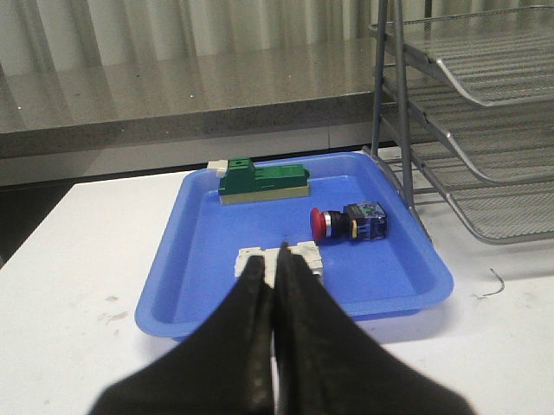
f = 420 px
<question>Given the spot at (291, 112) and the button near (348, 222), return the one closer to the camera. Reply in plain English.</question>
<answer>From the camera's viewpoint, the closer of the spot at (291, 112) and the button near (348, 222) is the button near (348, 222).</answer>
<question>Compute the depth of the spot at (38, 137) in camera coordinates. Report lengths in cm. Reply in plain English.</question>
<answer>The estimated depth of the spot at (38, 137) from the camera is 66.3 centimeters.</answer>
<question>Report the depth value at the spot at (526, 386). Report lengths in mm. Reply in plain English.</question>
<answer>In this image, the depth of the spot at (526, 386) is roughly 284 millimeters.</answer>
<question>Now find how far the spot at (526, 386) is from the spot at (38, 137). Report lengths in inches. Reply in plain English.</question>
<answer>From the spot at (38, 137) to the spot at (526, 386) it is 27.1 inches.</answer>
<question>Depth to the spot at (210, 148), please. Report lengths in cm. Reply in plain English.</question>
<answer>The spot at (210, 148) has a depth from the camera of 68.9 centimeters.</answer>
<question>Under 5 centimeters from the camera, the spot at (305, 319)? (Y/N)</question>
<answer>N</answer>
